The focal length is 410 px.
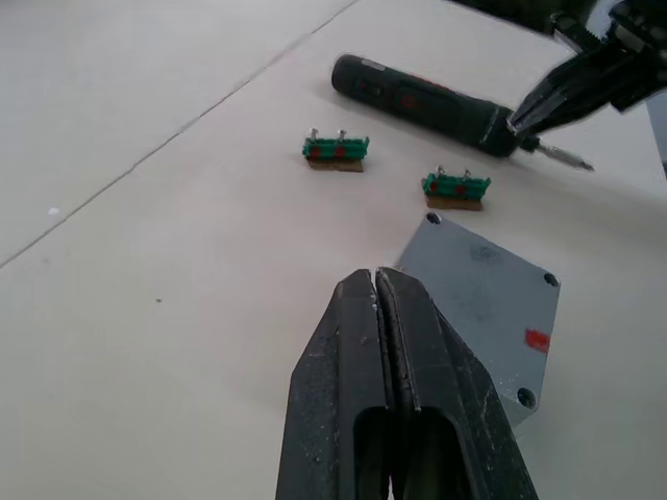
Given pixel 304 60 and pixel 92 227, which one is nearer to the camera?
pixel 92 227

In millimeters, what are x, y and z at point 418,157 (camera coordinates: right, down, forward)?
(68, -75, 328)

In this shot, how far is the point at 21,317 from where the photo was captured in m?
0.181

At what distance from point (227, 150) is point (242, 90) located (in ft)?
0.274

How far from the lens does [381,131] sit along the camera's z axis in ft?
1.122

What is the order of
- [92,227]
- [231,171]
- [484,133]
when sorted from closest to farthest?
[92,227] < [231,171] < [484,133]

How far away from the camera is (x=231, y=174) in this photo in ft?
0.893

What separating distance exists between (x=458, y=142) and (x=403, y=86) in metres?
0.067

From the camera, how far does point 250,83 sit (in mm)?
349

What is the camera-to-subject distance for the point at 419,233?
190mm

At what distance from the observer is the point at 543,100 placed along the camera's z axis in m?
0.236

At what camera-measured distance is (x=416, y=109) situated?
13.31 inches

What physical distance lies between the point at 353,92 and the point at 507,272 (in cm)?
22.7

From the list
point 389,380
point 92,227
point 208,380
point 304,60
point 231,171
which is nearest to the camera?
point 389,380

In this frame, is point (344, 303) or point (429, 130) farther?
point (429, 130)

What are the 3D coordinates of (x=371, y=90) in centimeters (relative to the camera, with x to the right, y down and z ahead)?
(3.2, -13.6, 34.4)

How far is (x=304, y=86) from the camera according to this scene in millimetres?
363

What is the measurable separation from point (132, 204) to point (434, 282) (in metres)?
0.177

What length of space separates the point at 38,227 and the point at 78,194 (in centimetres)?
3.0

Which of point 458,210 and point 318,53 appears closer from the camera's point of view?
point 458,210

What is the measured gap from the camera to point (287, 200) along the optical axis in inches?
10.49

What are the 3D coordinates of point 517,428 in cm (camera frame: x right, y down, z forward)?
(9.1, 8.8, 20.0)

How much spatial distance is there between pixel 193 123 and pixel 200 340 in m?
0.178
